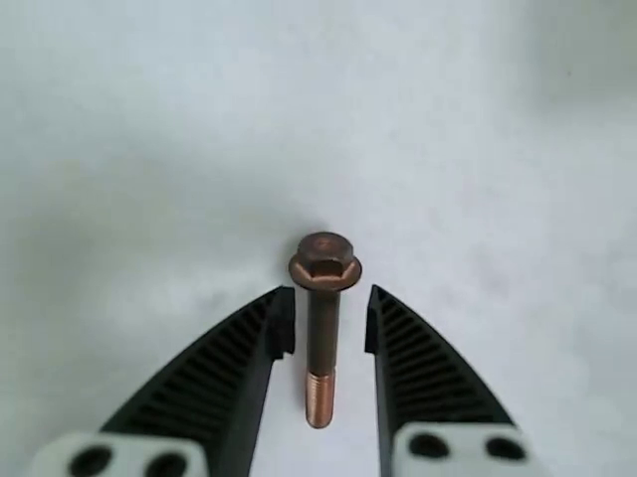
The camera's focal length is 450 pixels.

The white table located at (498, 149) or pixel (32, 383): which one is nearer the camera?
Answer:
The white table located at (498, 149)
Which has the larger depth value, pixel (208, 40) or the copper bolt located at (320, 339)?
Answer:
The copper bolt located at (320, 339)
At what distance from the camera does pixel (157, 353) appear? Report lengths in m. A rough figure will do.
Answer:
About 0.16 m
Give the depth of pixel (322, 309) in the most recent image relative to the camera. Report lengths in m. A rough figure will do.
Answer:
About 0.13 m
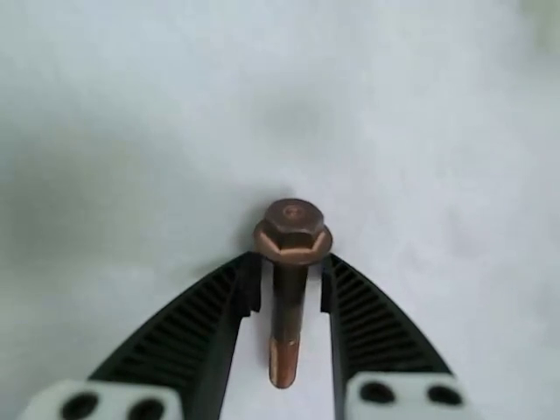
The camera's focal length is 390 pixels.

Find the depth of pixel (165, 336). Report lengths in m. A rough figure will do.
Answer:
About 0.09 m
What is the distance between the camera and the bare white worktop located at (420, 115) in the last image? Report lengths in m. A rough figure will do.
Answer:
About 0.11 m
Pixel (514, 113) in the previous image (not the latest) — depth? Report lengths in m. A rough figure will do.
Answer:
About 0.12 m
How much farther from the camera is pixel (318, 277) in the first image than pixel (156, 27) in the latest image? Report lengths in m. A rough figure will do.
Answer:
0.03 m
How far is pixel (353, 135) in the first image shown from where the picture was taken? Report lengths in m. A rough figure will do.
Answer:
About 0.13 m
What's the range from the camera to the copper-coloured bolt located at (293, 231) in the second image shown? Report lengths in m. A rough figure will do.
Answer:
About 0.11 m
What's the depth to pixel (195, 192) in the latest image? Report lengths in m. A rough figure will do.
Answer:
About 0.12 m
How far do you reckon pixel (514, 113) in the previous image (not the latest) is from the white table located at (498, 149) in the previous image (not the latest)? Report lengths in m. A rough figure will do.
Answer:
About 0.01 m
